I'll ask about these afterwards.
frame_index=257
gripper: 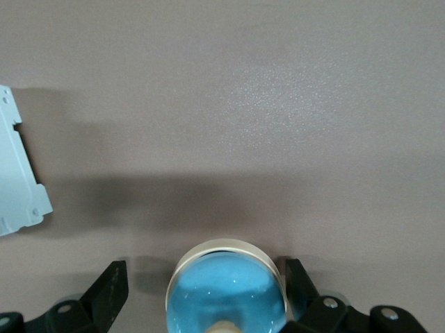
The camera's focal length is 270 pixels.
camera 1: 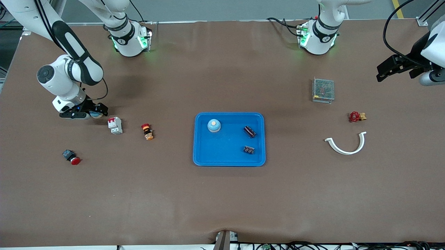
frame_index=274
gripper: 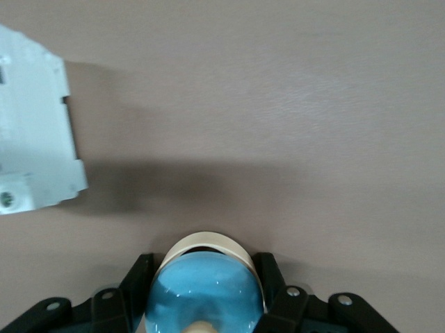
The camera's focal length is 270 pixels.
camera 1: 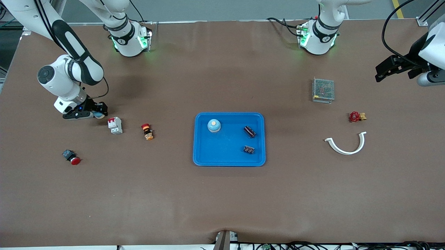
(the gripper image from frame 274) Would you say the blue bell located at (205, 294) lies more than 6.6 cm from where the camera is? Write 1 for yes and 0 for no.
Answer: 1
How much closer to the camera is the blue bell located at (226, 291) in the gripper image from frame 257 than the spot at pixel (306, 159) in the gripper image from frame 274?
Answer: 2.2 cm
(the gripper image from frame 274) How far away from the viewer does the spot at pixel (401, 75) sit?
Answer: about 13.8 cm
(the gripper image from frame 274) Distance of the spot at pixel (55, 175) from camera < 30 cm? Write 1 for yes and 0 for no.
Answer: 1
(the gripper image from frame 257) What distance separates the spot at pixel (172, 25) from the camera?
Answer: about 14.0 cm
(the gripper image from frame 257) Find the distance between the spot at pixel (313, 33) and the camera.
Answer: about 13.8 cm
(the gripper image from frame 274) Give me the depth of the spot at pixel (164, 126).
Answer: about 14.6 cm
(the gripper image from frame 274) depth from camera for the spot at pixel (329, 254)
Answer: about 14.9 cm
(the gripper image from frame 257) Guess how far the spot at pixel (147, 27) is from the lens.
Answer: about 14.0 cm
